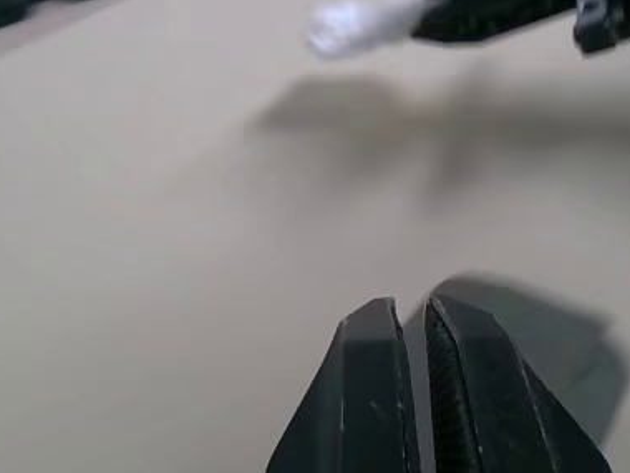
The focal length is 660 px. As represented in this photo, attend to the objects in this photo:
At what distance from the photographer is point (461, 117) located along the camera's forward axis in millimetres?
297

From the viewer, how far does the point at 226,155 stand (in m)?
0.294

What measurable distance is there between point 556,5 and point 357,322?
21.2 cm

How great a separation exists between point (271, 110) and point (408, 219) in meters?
0.110

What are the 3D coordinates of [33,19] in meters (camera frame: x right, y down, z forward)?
(-0.208, -0.162, 0.504)

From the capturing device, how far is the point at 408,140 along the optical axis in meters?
0.288

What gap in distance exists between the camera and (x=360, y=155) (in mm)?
282

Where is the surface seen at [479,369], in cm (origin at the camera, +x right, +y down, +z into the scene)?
(1.9, 1.5, 7.3)

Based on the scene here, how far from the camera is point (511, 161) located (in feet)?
0.874

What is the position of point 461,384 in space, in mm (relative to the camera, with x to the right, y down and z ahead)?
(16, 16, 71)

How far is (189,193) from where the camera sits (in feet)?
0.904

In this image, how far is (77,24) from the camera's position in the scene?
47.8 cm

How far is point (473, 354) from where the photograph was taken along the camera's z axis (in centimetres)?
7.5

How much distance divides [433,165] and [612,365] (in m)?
0.120

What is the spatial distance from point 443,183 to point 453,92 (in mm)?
75

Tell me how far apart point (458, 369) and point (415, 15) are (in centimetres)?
23.3

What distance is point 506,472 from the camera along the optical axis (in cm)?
6.0

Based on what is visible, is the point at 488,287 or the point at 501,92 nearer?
the point at 488,287

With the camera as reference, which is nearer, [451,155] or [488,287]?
[488,287]
